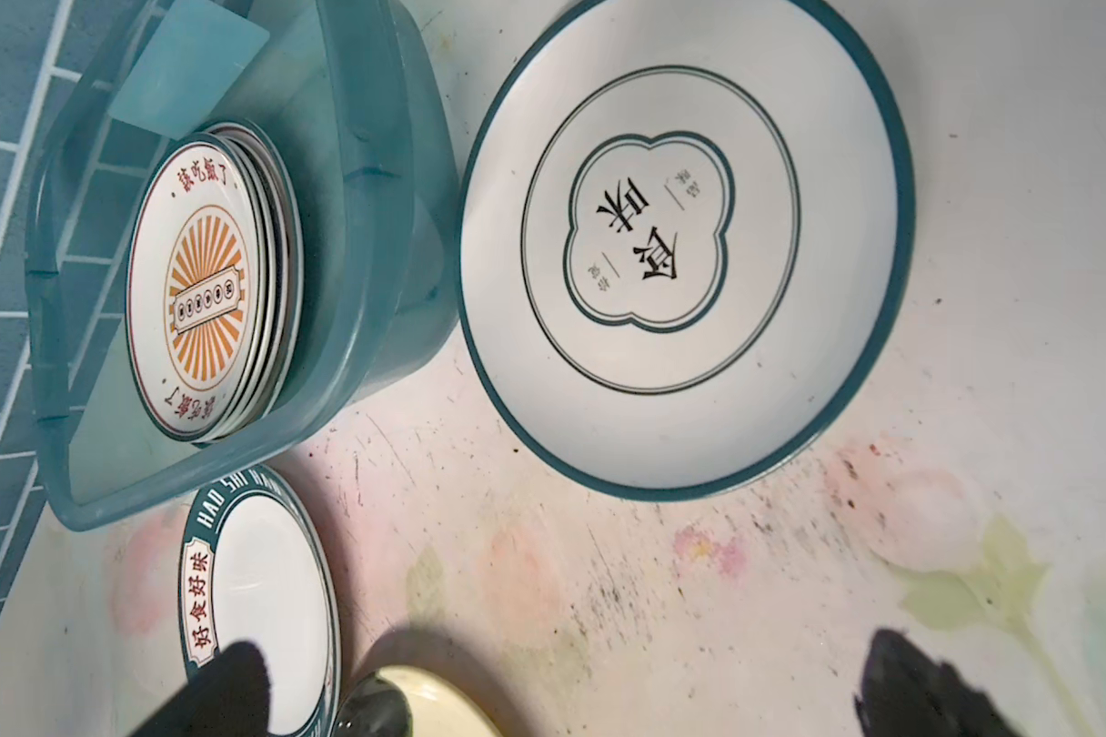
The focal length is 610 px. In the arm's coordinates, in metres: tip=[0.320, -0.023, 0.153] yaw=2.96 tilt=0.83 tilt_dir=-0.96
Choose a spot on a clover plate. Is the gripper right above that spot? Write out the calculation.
Clover plate: pixel (688, 228)
Going straight down, the gripper lands at: (809, 500)
Error right in the image ≈ -0.039 m
Error up in the image ≈ 0.091 m
Image right, in the arm's axes = (cos(yaw), sin(yaw)) = (cos(2.96), sin(2.96)) = (-0.984, 0.181)
Image up, in the arm's axes = (-sin(yaw), cos(yaw)) = (-0.181, -0.984)
Move = error right · image right + error up · image up = -0.039 · (-0.984, 0.181) + 0.091 · (-0.181, -0.984) = (0.022, -0.097) m
Target = tip + move = (0.320, -0.023) + (0.022, -0.097) = (0.342, -0.120) m
Distance to move = √(0.022² + (-0.097)²) = 0.099 m
Lined up (within 0.02 m)? 0.099 ≥ 0.02, so no
